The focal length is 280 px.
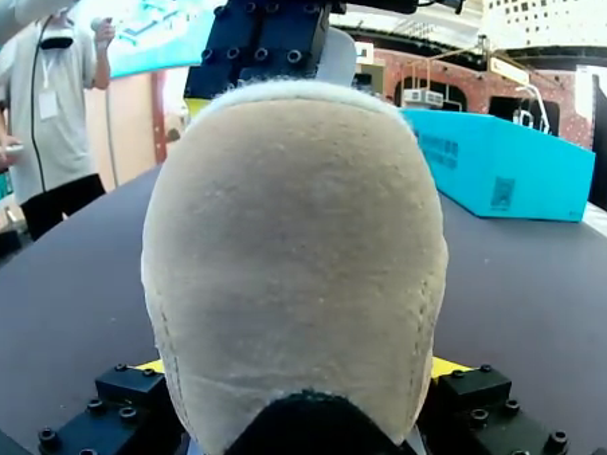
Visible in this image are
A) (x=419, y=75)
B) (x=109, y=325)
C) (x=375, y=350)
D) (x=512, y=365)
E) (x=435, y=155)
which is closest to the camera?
(x=375, y=350)

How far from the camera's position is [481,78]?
4902mm

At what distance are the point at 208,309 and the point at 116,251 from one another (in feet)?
0.891

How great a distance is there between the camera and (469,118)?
33.8 cm

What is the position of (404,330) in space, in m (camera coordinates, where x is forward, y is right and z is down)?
(0.052, 0.021, 0.021)

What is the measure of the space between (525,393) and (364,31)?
696.3 cm

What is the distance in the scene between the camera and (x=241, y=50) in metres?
0.089

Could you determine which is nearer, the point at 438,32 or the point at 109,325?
the point at 109,325

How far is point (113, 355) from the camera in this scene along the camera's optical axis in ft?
0.422

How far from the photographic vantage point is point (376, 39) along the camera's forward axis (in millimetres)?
5263

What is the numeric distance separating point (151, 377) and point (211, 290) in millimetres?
51

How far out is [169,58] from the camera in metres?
1.137

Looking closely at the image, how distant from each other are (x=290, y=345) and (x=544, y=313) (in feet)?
0.724

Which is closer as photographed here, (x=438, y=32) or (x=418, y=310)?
(x=418, y=310)

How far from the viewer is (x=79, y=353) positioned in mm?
124

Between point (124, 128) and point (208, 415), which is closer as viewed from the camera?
point (208, 415)

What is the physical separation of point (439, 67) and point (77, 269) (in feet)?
23.177

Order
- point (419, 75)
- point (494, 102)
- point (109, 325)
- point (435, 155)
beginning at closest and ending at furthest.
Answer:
point (109, 325)
point (435, 155)
point (494, 102)
point (419, 75)

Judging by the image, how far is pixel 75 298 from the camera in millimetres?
175

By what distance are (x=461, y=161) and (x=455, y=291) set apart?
26.9cm

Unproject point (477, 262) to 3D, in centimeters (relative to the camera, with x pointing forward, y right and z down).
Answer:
(22.9, 16.4, 3.0)

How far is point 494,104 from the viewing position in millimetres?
4747

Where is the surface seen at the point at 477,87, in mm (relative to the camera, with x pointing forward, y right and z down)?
(5028, 3940, -3299)
